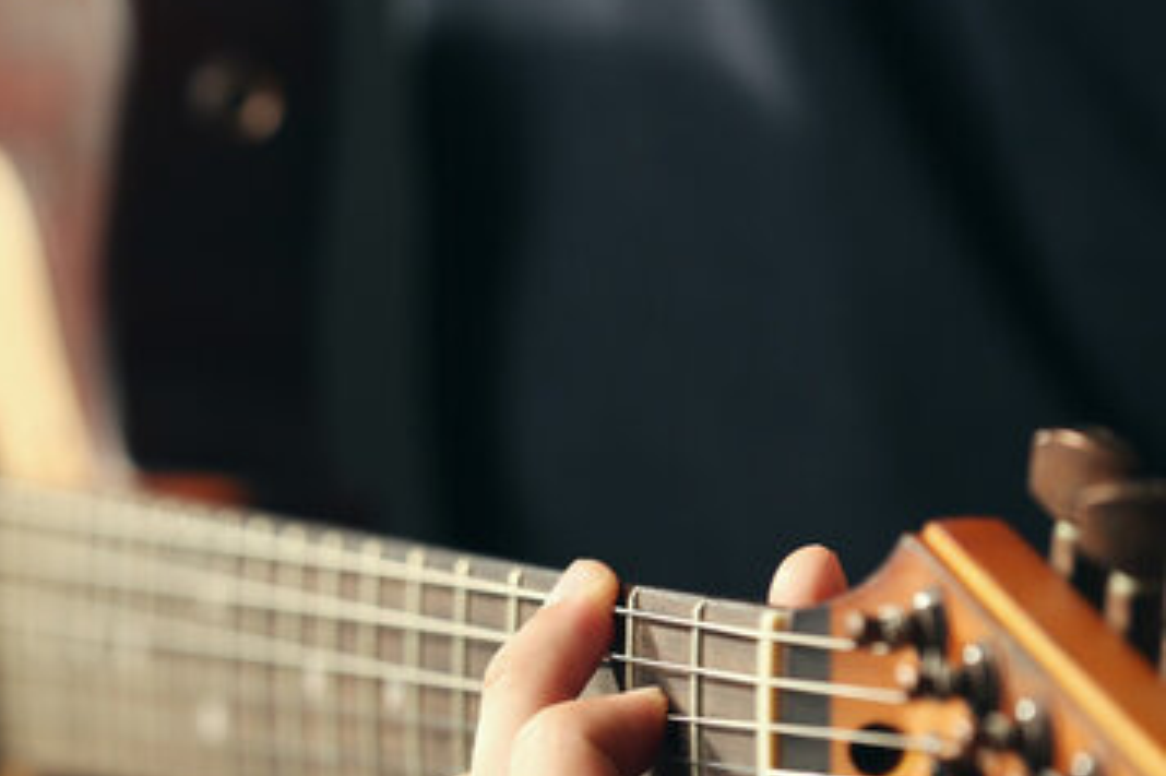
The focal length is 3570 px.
i need the depth for point (391, 342)
Roughly is fine. Answer in a sentence.
=> Point (391, 342) sits about 69 centimetres away.
How far into the scene is the guitar neck at (345, 666), counting from the camera? Roughly is fine. Answer in a sentence.
=> The camera is 56 centimetres from the guitar neck at (345, 666).
Range to the tuning peg at (1072, 479)? Roughly is fine. Answer in a sentence.
=> Its depth is about 44 centimetres.
Distance of the guitar neck at (345, 666) relative to the tuning peg at (1072, 479)? Roughly is fine. Tell me briefly.
=> Roughly 14 centimetres.
distance camera point (145, 230)
Roughly is fine. Tell me briefly.
=> Estimated at 70 centimetres.
How far does the camera sit from point (1066, 260)? Roughly is fine. Tell me briefly.
=> Depth: 57 centimetres.
Determine whether point (322, 473) is positioned at a distance of less than 100 centimetres from the camera. Yes or no?
=> yes
